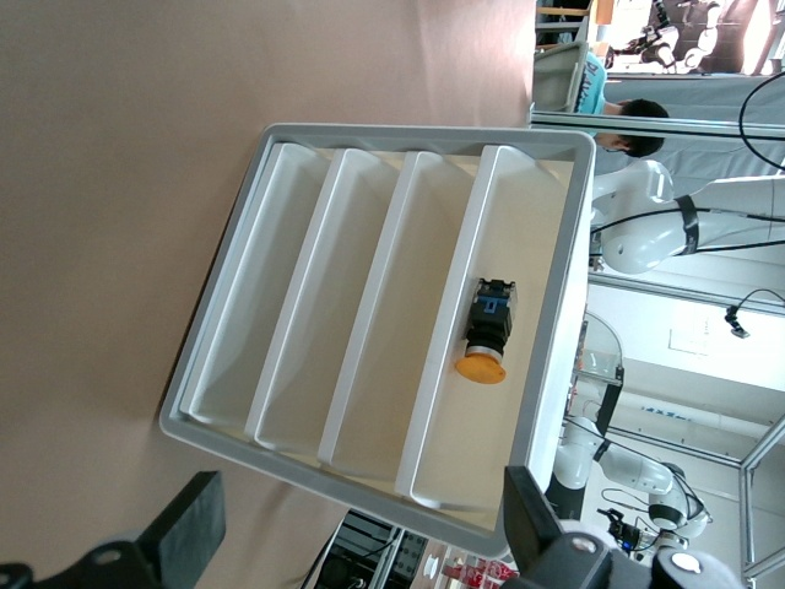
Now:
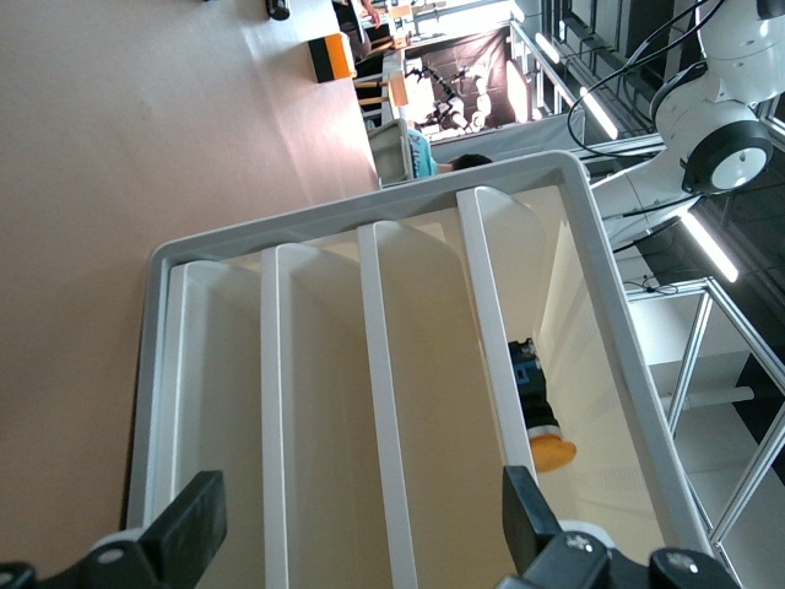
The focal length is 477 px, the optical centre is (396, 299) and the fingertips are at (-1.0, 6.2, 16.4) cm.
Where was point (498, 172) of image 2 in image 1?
[528, 138]
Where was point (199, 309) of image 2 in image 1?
[287, 178]
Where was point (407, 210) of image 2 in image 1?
[450, 149]
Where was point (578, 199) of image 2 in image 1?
[577, 180]
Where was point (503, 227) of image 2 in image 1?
[519, 185]
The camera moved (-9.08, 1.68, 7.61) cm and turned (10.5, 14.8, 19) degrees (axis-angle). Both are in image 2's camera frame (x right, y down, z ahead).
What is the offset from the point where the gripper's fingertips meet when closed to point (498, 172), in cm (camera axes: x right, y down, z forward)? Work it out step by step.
Match in image 1: (528, 138)
Lens distortion: small
Without the rotation = (528, 138) rotated by (-10.5, -14.8, -19) degrees = (359, 220)
Parallax in x = 359 - 498 = -139 px
Pixels from centre = 359 - 396 = -37 px
Depth = (focal length * move right - pixels from centre * move ahead) / parallax = (477 * (-9.08) - (-37) * 7.61) / (-139) = (-4331.16 - (-281.57)) / (-139) = -4049.59 / (-139) = 29.1 cm
Right of the camera = (x - centre x) * depth / focal length = (498 - 396) * 29.1 / 477 = 6.2 cm
Down from the camera = (y - centre y) * depth / focal length = (172 - 299) * 29.1 / 477 = -7.7 cm
Offset = (right, down, depth) - fingertips = (6.2, -7.7, 29.1) - (-1.0, 6.2, 16.4) = (7.2, -13.9, 12.7) cm
Between the fingers? no
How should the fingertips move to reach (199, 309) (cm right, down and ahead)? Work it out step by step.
Match in image 1: (287, 178)
Lens distortion: small
Without the rotation = (287, 178) rotated by (-10.5, -14.8, -19) degrees = (129, 325)
Parallax in x = 129 - 199 = -70 px
Pixels from centre = 129 - 396 = -267 px
Depth = (focal length * move right - pixels from centre * move ahead) / parallax = (477 * (-9.08) - (-267) * 7.61) / (-70) = (-4331.16 - (-2031.87)) / (-70) = -2299.29 / (-70) = 32.8 cm
Right of the camera = (x - centre x) * depth / focal length = (199 - 396) * 32.8 / 477 = -13.5 cm
Down from the camera = (y - centre y) * depth / focal length = (309 - 299) * 32.8 / 477 = 0.7 cm
Offset = (right, down, depth) - fingertips = (-13.5, 0.7, 32.8) - (-1.0, 6.2, 16.4) = (-12.5, -5.5, 16.4) cm
Between the fingers? no
